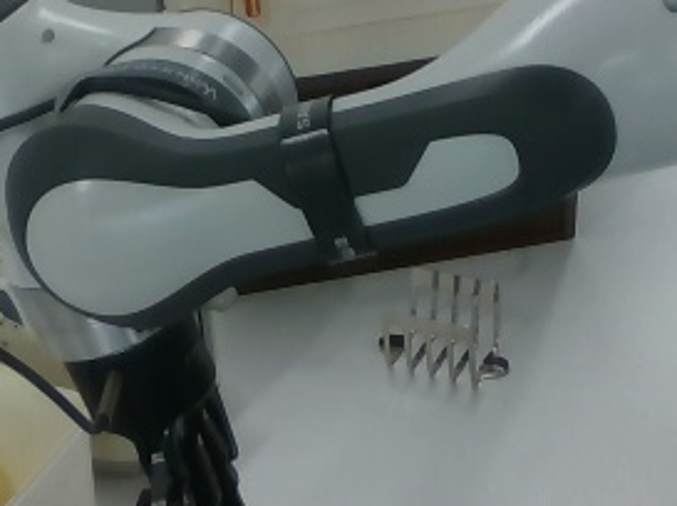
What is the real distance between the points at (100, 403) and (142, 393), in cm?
2.5
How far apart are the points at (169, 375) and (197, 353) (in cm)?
2.2
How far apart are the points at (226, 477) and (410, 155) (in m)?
0.348
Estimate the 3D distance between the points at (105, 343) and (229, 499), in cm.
16.8
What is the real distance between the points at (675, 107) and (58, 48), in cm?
28.6
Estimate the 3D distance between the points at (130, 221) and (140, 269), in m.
0.021
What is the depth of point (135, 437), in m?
0.802
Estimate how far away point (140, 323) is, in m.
0.654
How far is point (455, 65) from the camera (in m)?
0.586
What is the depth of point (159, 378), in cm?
78.8
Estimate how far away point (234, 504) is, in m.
0.890
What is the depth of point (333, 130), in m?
0.588
